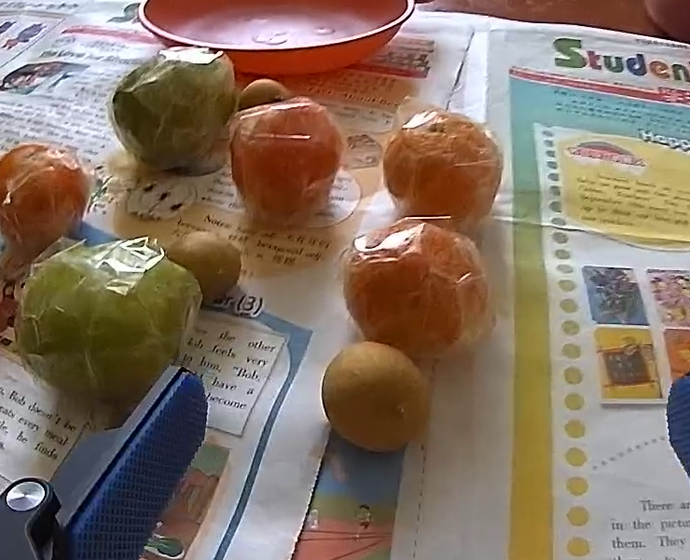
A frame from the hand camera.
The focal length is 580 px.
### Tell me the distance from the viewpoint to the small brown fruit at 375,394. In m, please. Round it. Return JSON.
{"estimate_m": 0.13}

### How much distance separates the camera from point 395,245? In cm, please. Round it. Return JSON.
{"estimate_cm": 15}

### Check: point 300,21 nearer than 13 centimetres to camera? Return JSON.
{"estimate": false}

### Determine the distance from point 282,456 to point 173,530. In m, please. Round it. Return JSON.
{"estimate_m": 0.03}

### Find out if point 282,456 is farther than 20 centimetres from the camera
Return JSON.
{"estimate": false}

